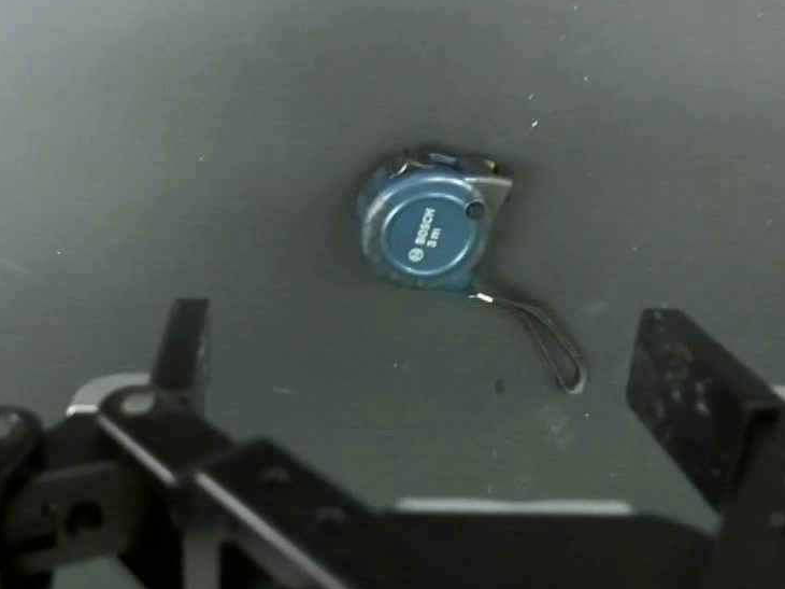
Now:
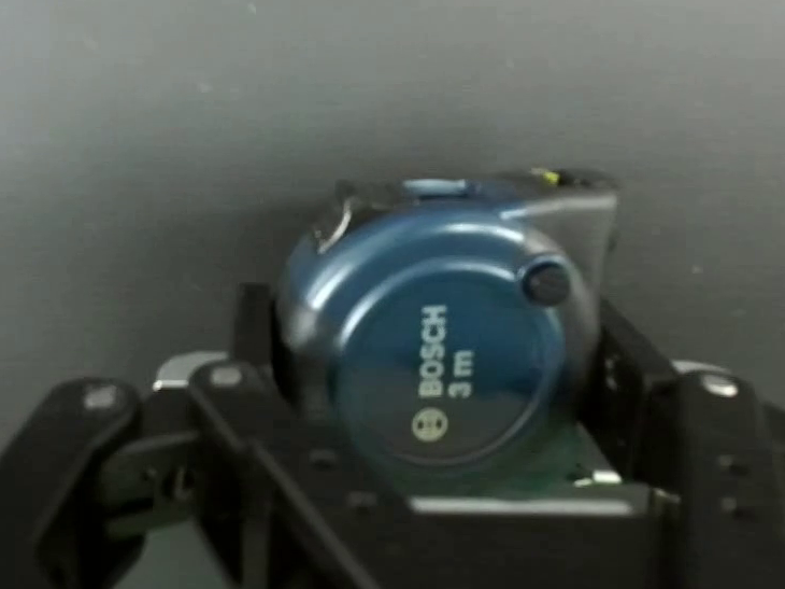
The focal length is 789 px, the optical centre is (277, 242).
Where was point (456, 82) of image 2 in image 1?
[562, 181]
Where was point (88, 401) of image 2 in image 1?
on the gripper
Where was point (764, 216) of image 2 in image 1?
[724, 233]
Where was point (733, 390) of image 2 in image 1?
on the gripper
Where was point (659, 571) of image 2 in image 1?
on the gripper
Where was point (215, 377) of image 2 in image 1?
on the gripper
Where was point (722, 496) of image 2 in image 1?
on the gripper
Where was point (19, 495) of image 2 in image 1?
on the gripper
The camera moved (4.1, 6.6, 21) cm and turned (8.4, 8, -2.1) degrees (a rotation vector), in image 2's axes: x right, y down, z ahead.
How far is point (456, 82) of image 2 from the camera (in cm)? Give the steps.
Same point in image 1: (562, 181)
Lens distortion: small
With the camera's turn undone = (562, 181) rotated by (-8.4, -8, 2.1) degrees = (442, 305)
Disparity in y = 305 − 82 = 223 px
Pixels from centre = 305 − 242 = 63 px
Depth = (focal length × move down − pixels from centre × move ahead) / disparity = (789 × 6.6 − 63 × 21) / 223 = (5207.4 − 1323) / 223 = 3884.4 / 223 = 17.4 cm
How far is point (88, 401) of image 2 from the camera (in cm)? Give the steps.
Same point in image 1: it moves with the camera, so can't triangulate
Depth ≈ 11.2 cm
